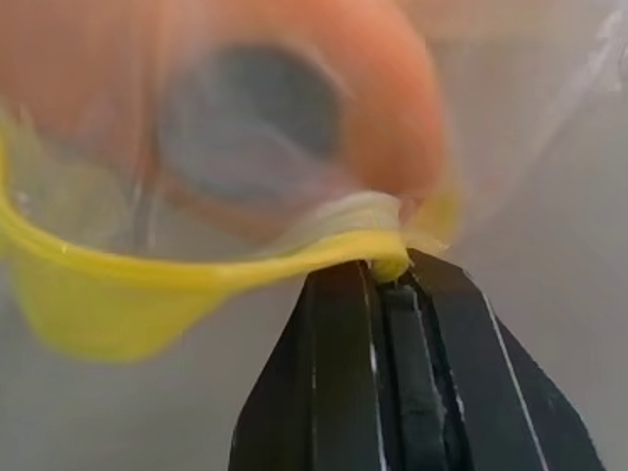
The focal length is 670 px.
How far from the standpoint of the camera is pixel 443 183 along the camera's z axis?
0.350 ft

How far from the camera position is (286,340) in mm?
72

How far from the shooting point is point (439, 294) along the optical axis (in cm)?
7.4

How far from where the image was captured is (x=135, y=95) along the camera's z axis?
10.6 cm

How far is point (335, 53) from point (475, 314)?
48mm

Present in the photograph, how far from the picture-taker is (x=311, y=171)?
10.4 centimetres

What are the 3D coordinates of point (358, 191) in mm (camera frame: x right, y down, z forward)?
(7, -7, 100)

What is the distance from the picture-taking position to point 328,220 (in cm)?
9.0

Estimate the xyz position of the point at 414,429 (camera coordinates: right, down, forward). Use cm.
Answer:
(0.9, 1.8, 6.2)

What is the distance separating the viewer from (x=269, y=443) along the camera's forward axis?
61mm

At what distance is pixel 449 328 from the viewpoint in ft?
0.227

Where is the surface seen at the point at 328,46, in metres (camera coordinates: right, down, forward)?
(0.002, -0.029, 0.100)

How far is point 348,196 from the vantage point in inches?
3.87
